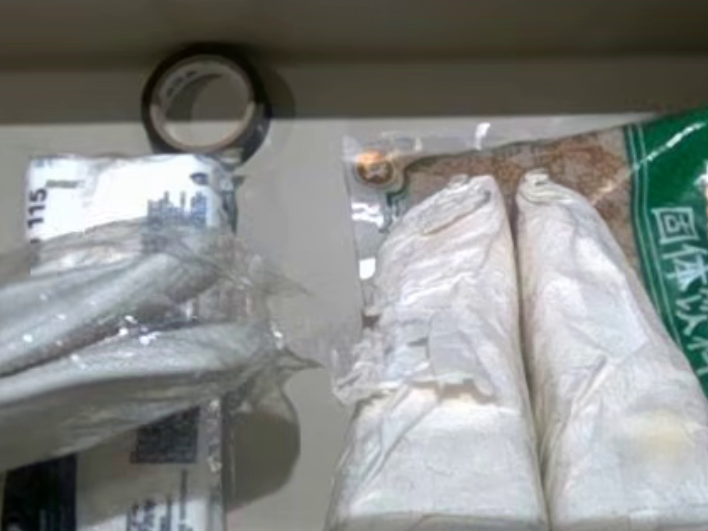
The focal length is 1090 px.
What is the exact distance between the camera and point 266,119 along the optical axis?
0.533m

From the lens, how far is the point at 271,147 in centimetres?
53.7

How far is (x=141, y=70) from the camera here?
55.7 centimetres

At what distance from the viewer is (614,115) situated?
0.517 m

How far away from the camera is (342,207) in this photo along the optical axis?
52.5 cm

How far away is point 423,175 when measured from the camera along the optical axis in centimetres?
51.0

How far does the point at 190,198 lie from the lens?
490 mm

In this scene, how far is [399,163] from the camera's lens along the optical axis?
52.2 centimetres
